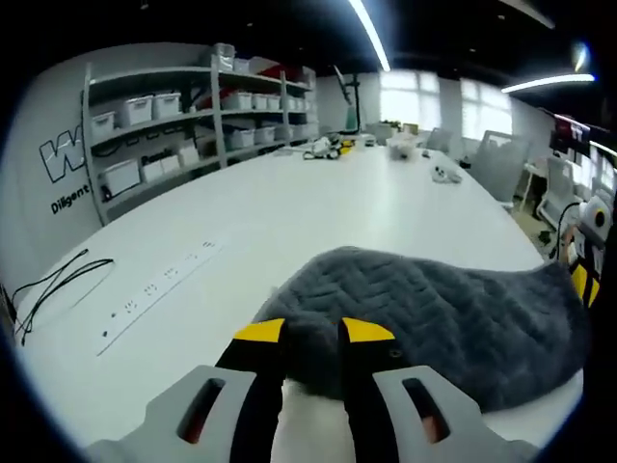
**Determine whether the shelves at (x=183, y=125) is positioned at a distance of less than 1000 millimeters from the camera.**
no

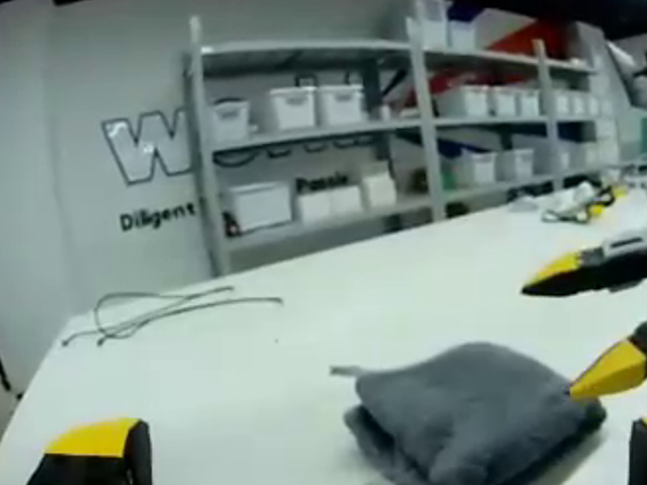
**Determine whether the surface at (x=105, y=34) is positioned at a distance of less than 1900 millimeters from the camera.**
no

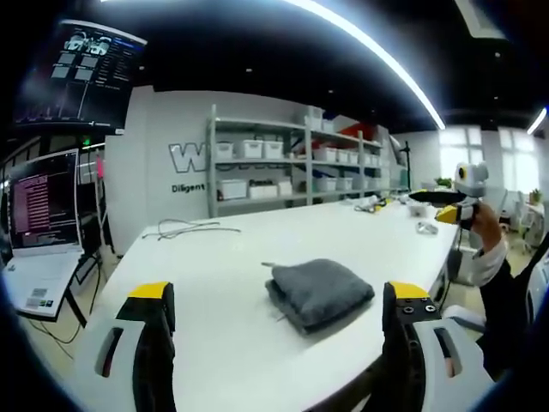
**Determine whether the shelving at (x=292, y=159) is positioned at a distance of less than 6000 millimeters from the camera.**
yes

